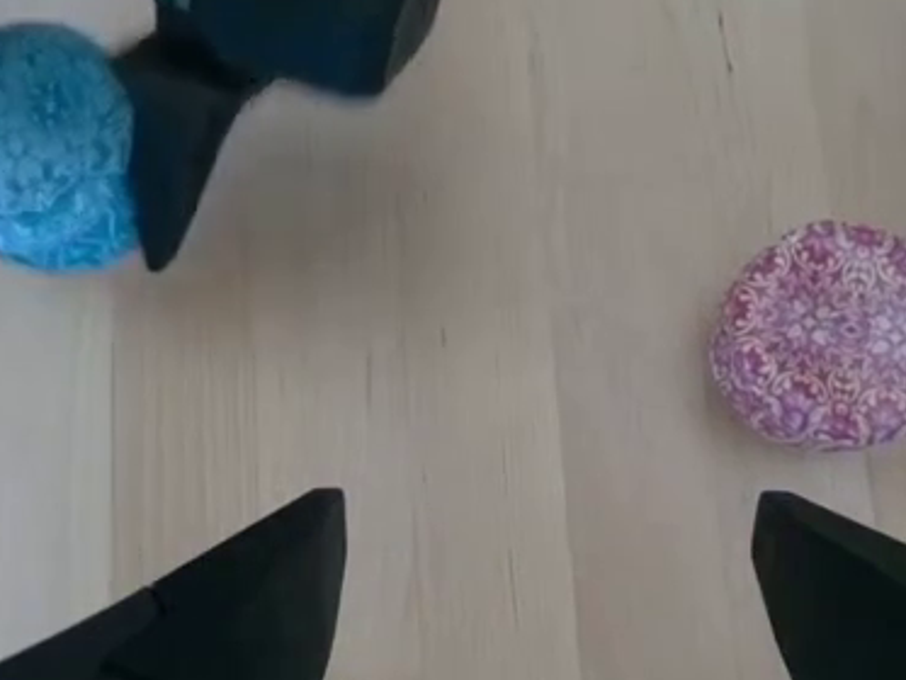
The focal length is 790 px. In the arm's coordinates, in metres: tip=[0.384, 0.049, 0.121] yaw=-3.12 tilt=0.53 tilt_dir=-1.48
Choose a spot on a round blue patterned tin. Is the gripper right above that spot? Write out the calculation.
Round blue patterned tin: at (15, 137)
Spot straight below the gripper: (537, 525)
Error right in the image ≈ -0.126 m
Error up in the image ≈ 0.092 m
Image right, in the arm's axes = (cos(yaw), sin(yaw)) = (cos(-3.12), sin(-3.12)) = (-1.000, -0.022)
Image up, in the arm's axes = (-sin(yaw), cos(yaw)) = (0.022, -1.000)
Move = error right × image right + error up × image up = -0.126 × (-1.000, -0.022) + 0.092 × (0.022, -1.000) = (0.128, -0.089) m
Goal = tip + move = (0.384, 0.049) + (0.128, -0.089) = (0.512, -0.040) m
Length of the move = √(0.128² + (-0.089)²) = 0.156 m
Lined up (within 0.02 m)? 0.156 ≥ 0.02, so no
